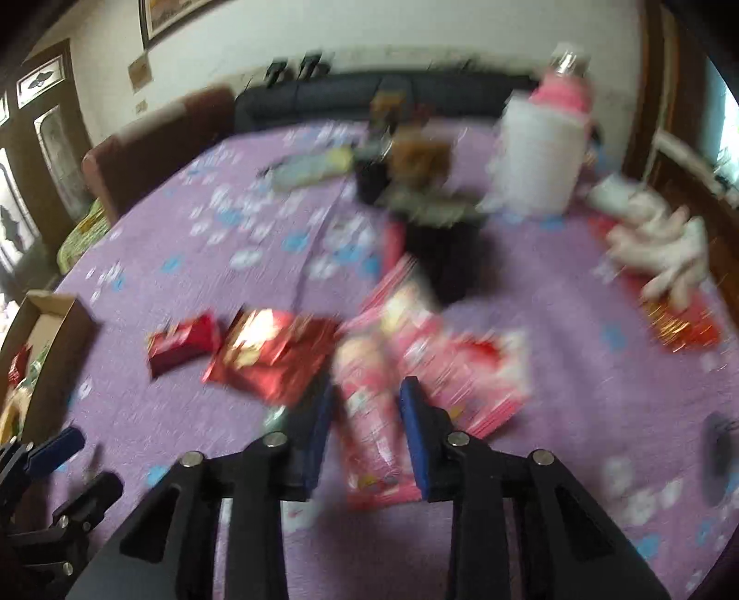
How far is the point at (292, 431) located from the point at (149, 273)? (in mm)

~244 mm

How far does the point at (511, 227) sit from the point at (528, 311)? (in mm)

~93 mm

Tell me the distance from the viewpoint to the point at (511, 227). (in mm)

~206 mm

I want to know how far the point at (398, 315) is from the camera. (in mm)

~137 mm

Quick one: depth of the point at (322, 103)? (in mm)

~1032 mm

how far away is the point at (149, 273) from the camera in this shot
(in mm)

~216 mm

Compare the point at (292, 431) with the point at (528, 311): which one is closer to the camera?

The point at (292, 431)

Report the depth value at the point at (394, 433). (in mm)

~101 mm

